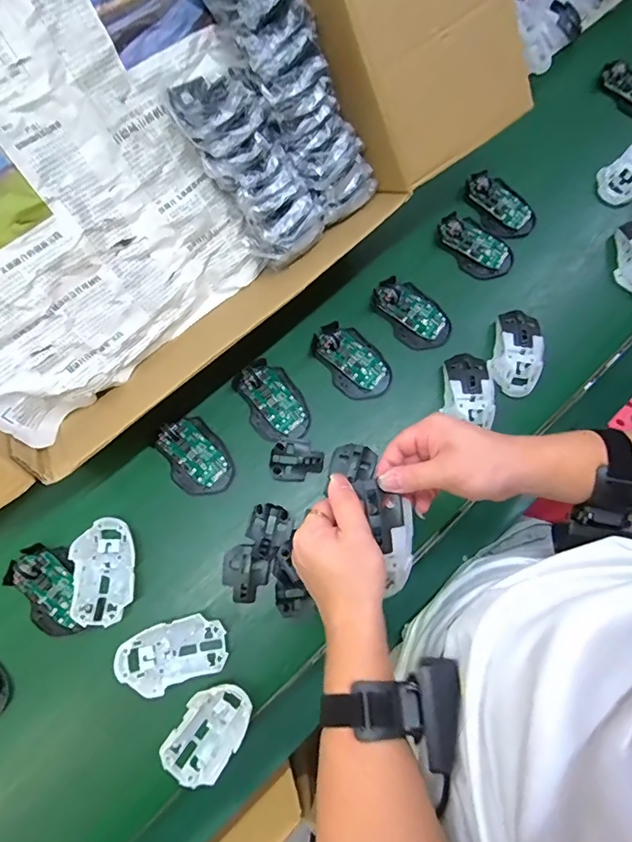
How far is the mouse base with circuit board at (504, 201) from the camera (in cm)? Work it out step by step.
Endpoints: (466, 181), (528, 234)
Real size: about 12.0 cm
Apparent size = sqrt((528 - 466)^2 + (234 - 181)^2) = 82 px
Focal length: about 480 px
Depth = focal length * real size / apparent size = 480 * 12.0 / 82 = 70.2 cm
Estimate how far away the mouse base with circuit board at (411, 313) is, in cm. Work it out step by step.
Endpoints: (381, 281), (440, 346)
Real size: about 12.0 cm
Apparent size = sqrt((440 - 381)^2 + (346 - 281)^2) = 88 px
Depth = focal length * real size / apparent size = 480 * 12.0 / 88 = 65.5 cm
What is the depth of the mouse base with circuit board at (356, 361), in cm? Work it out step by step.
Endpoints: (321, 327), (383, 394)
Real size: about 12.2 cm
Apparent size = sqrt((383 - 321)^2 + (394 - 327)^2) = 91 px
Depth = focal length * real size / apparent size = 480 * 12.2 / 91 = 64.4 cm
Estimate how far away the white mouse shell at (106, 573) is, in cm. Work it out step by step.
Endpoints: (104, 517), (104, 628)
Real size: about 12.7 cm
Apparent size = 628 - 517 = 111 px
Depth = focal length * real size / apparent size = 480 * 12.7 / 111 = 54.9 cm
